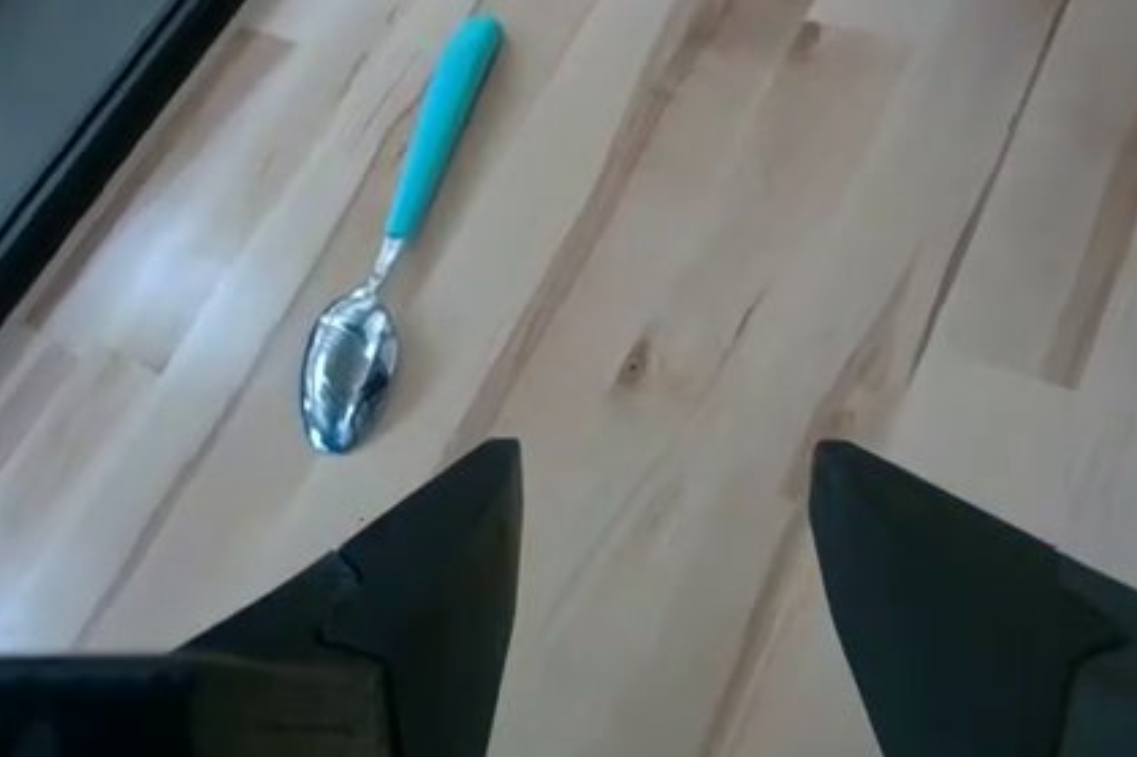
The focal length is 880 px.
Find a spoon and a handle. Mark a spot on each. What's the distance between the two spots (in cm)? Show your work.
Spoon: at (348, 356), depth ≈ 31.9 cm
Handle: at (462, 66), depth ≈ 36.1 cm
Offset in the image plane ≈ 12.3 cm
Depth offset = 36.1 − 31.9 = 4.2 cm
Distance = √(offset in the image plane² + depth offset²) = √(12.3² + 4.2²) = 13.0 cm
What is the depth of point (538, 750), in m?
0.26
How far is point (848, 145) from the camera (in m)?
0.31
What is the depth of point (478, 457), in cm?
9.9
